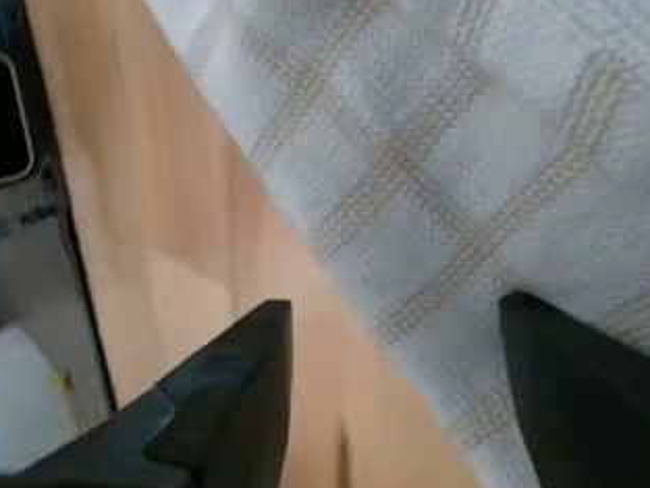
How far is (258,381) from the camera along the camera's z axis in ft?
0.254

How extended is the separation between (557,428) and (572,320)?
1.5 cm

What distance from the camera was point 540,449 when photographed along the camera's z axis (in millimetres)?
92

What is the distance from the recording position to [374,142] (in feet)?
0.373

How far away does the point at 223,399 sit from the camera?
2.77 inches

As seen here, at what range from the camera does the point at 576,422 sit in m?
0.082

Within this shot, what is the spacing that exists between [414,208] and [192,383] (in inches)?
2.03

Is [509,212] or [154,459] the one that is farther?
[509,212]

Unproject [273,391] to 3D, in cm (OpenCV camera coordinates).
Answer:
(-0.7, 1.9, 8.6)

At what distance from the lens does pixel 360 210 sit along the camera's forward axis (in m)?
0.120

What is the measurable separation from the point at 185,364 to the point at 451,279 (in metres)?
0.048

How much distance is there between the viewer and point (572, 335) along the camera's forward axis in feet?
0.288

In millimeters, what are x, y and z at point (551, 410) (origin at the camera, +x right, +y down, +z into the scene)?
(30, 22, 89)

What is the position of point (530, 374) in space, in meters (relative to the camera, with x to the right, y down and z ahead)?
(0.029, 0.018, 0.095)

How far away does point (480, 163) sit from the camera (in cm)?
10.0

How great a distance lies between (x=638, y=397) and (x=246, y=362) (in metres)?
0.043

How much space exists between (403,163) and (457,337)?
3.1cm

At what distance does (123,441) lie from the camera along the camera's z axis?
0.207ft

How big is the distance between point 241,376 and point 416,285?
4.7 cm
